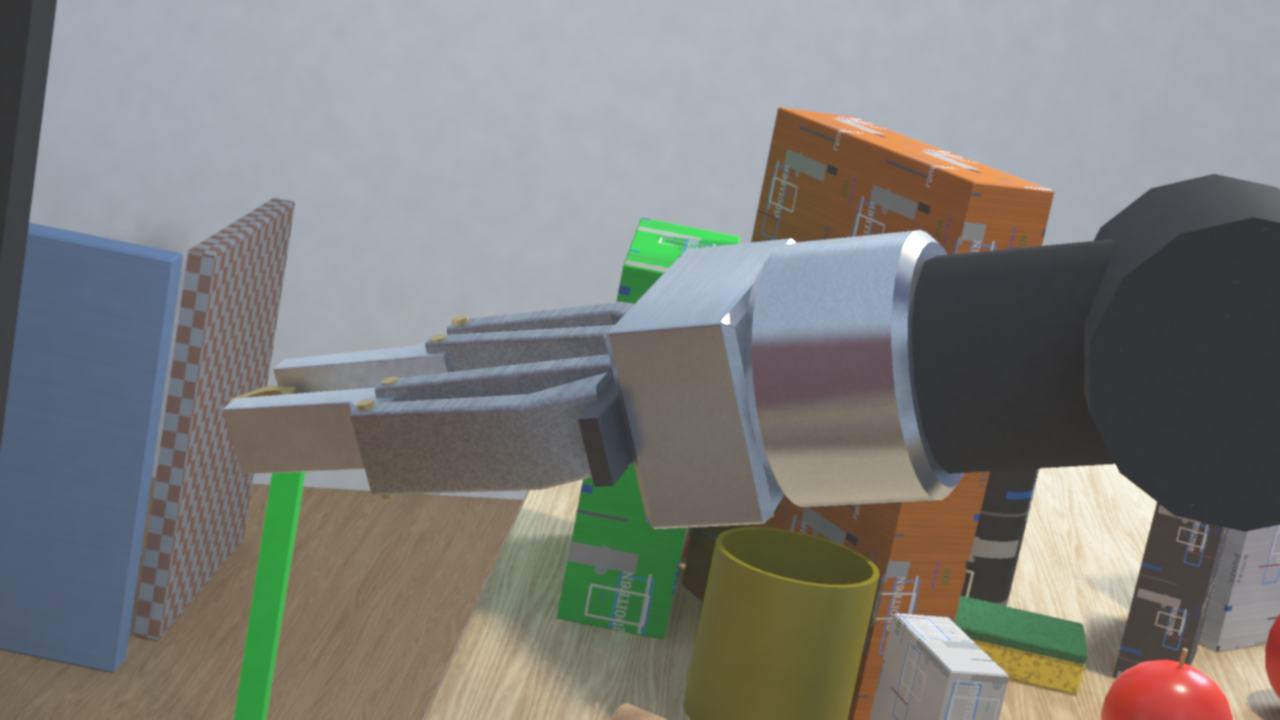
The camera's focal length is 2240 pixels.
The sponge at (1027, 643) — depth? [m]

Around 1.3 metres.

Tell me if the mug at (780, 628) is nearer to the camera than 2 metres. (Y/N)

Y

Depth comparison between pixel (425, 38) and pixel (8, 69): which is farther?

pixel (425, 38)

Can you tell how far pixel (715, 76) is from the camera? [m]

It's 4.4 metres away.

